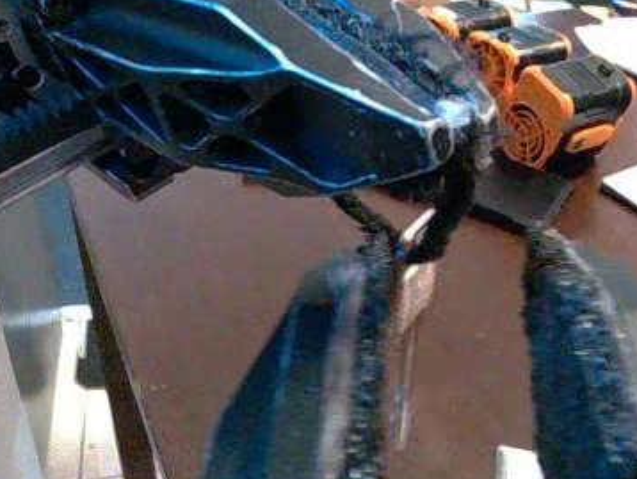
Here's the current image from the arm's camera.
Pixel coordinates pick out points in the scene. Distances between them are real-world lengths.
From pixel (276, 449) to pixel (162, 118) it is 5.1 centimeters.
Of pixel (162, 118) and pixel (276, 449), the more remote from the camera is pixel (162, 118).
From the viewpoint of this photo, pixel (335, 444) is 7.2 centimeters away.
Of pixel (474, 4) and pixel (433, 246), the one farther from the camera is pixel (474, 4).
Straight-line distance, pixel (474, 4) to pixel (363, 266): 58.9 centimeters.
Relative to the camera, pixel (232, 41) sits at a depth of 8.6 centimeters.
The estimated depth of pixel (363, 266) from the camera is 9.4 centimeters.
